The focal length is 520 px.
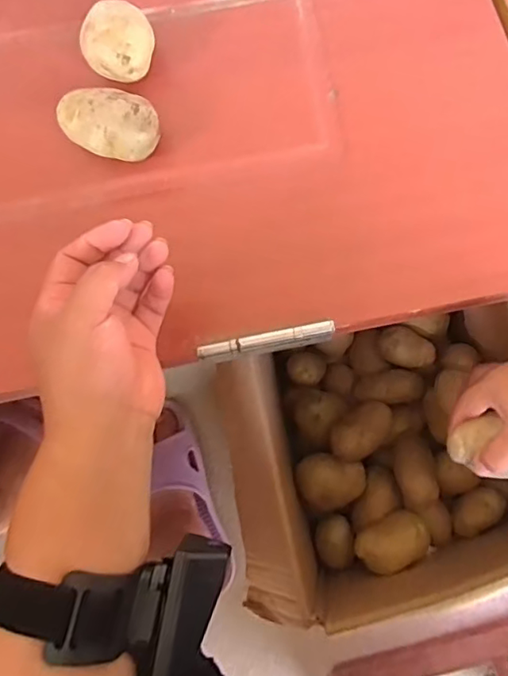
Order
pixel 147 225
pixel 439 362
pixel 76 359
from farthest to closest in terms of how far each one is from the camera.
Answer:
pixel 439 362
pixel 147 225
pixel 76 359

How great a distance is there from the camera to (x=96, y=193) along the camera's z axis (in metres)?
0.460

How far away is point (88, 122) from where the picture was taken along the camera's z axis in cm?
42.0

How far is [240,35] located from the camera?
45.9 cm

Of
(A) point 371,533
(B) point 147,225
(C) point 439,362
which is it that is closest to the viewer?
(B) point 147,225

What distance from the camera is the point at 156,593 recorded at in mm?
317

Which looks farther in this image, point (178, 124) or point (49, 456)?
point (178, 124)

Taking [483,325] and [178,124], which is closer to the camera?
[178,124]

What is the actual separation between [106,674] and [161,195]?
322 mm

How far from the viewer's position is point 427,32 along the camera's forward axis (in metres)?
0.430

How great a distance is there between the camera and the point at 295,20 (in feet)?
1.495

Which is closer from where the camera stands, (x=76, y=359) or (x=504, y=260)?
(x=76, y=359)

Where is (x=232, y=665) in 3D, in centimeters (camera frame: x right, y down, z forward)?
(-1.8, 39.3, 74.8)

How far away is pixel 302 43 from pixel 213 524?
62.2cm

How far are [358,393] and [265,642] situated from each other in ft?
1.122

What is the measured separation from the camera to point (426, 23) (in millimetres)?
432

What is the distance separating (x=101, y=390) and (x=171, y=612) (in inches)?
4.75

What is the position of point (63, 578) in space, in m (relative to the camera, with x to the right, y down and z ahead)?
(-0.088, 0.109, 0.291)

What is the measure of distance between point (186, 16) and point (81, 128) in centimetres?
16.3

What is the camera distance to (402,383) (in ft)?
2.130

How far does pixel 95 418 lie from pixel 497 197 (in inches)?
13.21

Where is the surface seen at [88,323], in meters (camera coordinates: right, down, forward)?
(-0.087, -0.011, 0.296)

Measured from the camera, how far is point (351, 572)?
0.661 metres
